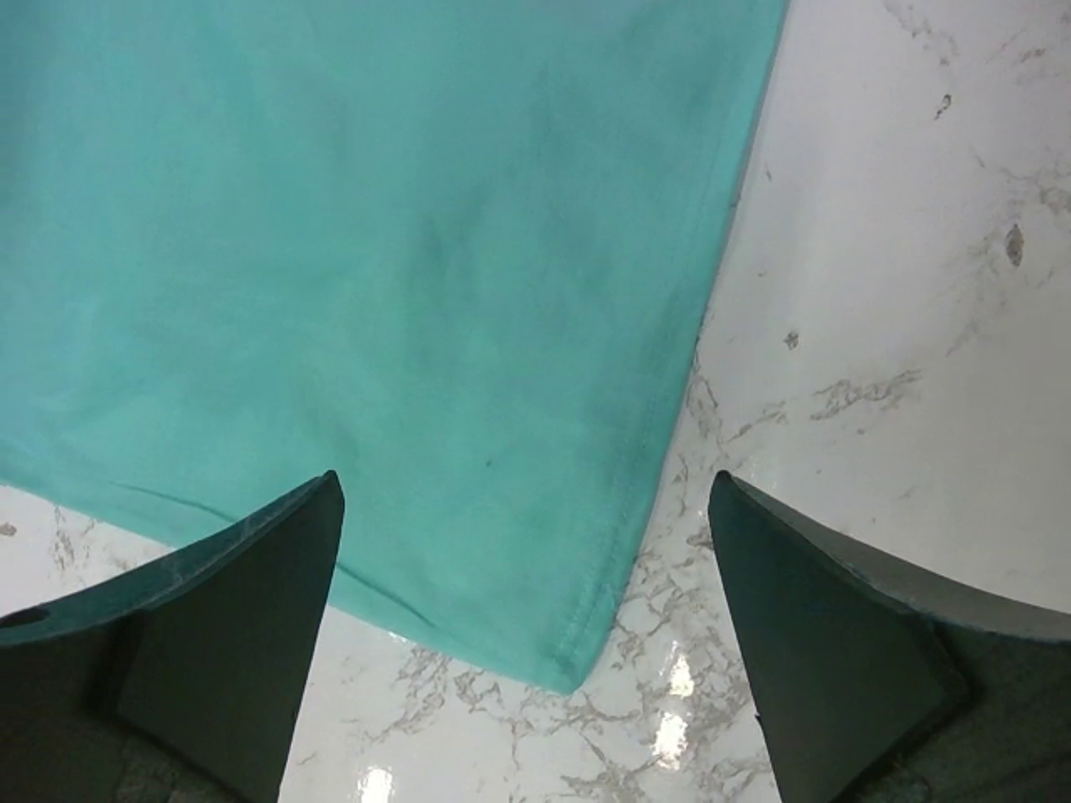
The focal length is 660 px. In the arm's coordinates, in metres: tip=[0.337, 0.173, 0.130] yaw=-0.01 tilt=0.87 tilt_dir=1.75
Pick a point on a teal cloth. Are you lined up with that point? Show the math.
Teal cloth: pixel (395, 243)
Spot straight below the gripper: (589, 448)
Offset right in the picture ≈ -0.080 m
Offset up in the picture ≈ 0.085 m
Picture right, in the arm's axes = (cos(yaw), sin(yaw)) = (cos(-0.01), sin(-0.01)) = (1.000, -0.010)
Picture up, in the arm's axes = (-sin(yaw), cos(yaw)) = (0.010, 1.000)
Move = offset right × picture right + offset up × picture up = -0.080 × (1.000, -0.010) + 0.085 × (0.010, 1.000) = (-0.079, 0.086) m
Goal = tip + move = (0.337, 0.173) + (-0.079, 0.086) = (0.258, 0.259) m
Length of the move = √((-0.079)² + 0.086²) = 0.117 m
Lined up (within 0.02 m)? 0.117 ≥ 0.02, so no
